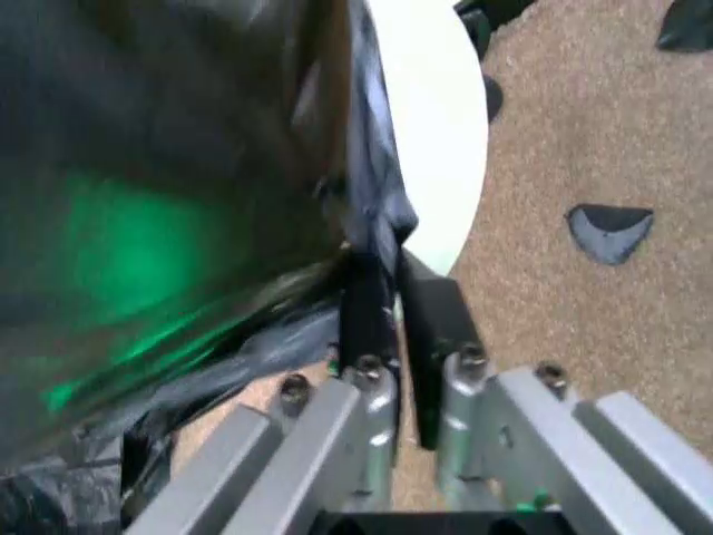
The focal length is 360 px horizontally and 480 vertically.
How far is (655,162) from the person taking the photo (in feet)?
1.090

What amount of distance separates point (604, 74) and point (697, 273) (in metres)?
0.186

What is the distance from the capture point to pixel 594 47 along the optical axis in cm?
39.9

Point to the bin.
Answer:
(440, 134)

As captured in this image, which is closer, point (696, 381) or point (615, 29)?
point (696, 381)

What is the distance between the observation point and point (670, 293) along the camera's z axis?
295 millimetres

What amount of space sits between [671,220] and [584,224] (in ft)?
0.213

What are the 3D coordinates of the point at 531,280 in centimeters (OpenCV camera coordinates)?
(18.0, 0.8, 35.9)

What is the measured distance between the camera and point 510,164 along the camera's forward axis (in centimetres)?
41.4

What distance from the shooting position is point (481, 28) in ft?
1.526

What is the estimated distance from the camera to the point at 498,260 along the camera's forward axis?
386 mm

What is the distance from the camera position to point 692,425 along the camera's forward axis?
261mm

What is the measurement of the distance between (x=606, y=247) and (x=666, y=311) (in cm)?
6.1

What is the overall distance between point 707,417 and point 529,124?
0.265 metres

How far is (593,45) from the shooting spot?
0.400 metres

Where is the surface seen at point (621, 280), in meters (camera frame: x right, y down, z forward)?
(0.240, 0.007, 0.317)

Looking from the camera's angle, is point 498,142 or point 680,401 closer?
point 680,401

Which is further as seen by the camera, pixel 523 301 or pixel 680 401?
pixel 523 301
